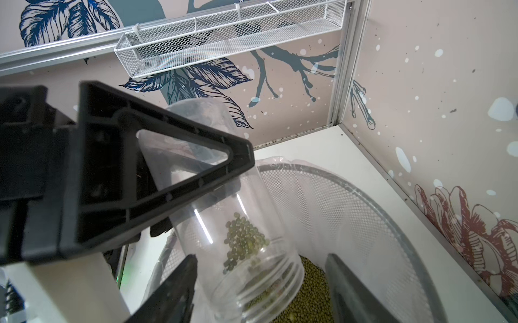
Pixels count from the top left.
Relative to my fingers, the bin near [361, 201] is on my right.
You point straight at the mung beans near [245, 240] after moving 0.009 meters left and 0.006 meters up.
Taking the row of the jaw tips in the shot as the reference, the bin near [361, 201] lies above it.
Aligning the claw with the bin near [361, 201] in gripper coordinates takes 0.106 meters right and 0.034 meters down.
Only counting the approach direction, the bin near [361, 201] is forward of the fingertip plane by 0.091 meters.
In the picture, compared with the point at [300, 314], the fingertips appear higher.
